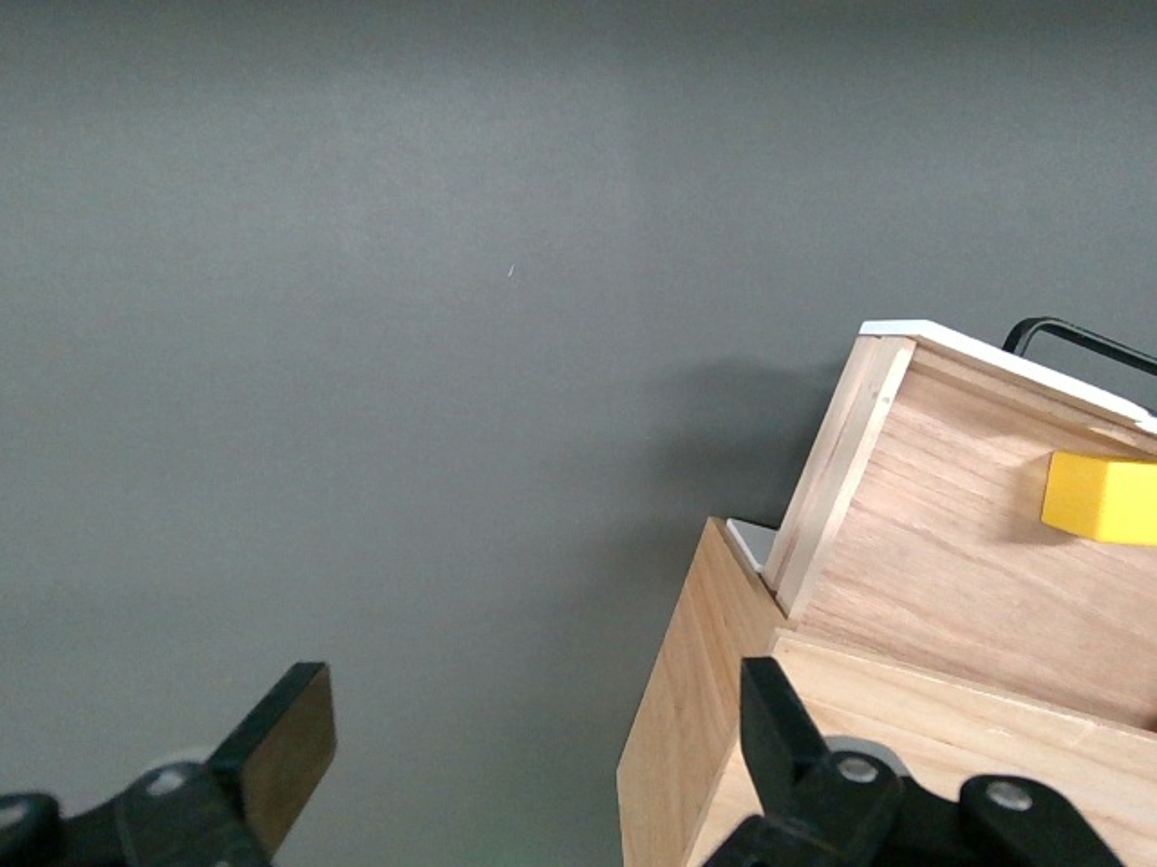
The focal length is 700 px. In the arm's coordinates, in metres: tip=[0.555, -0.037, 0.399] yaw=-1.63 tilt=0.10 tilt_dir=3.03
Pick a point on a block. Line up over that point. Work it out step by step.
Block: at (1101, 497)
Going straight down, the gripper lands at: (573, 424)
Gap right in the image ≈ 0.323 m
Gap up in the image ≈ -0.028 m
Image right, in the arm's axes = (cos(yaw), sin(yaw)) = (cos(-1.63), sin(-1.63)) = (-0.059, -0.998)
Image up, in the arm's axes = (-sin(yaw), cos(yaw)) = (0.998, -0.059)
Move = gap right × image right + gap up × image up = 0.323 × (-0.059, -0.998) + (-0.028) × (0.998, -0.059) = (-0.047, -0.321) m
New position = tip + move = (0.555, -0.037) + (-0.047, -0.321) = (0.508, -0.358) m
Distance to move = √((-0.047)² + (-0.321)²) = 0.324 m
Lined up before moving (within 0.02 m)? 0.324 ≥ 0.02, so no
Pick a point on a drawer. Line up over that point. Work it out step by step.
Drawer: at (977, 508)
Going straight down, the gripper lands at: (573, 424)
Gap right in the image ≈ 0.267 m
Gap up in the image ≈ -0.043 m
Image right, in the arm's axes = (cos(yaw), sin(yaw)) = (cos(-1.63), sin(-1.63)) = (-0.059, -0.998)
Image up, in the arm's axes = (-sin(yaw), cos(yaw)) = (0.998, -0.059)
Move = gap right × image right + gap up × image up = 0.267 × (-0.059, -0.998) + (-0.043) × (0.998, -0.059) = (-0.059, -0.264) m
New position = tip + move = (0.555, -0.037) + (-0.059, -0.264) = (0.496, -0.301) m
Distance to move = √((-0.059)² + (-0.264)²) = 0.271 m
Lined up before moving (within 0.02 m)? 0.271 ≥ 0.02, so no
